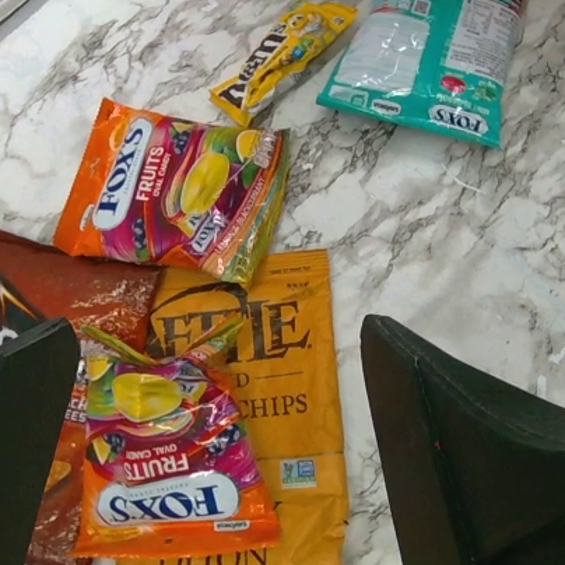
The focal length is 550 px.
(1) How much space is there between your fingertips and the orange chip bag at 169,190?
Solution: approximately 272 mm
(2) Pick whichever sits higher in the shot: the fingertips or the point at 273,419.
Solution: the fingertips
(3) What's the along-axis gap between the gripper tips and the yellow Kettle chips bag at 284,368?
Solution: approximately 109 mm
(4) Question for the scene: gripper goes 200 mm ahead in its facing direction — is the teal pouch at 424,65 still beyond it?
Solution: yes
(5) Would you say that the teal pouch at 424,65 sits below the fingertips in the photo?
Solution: no
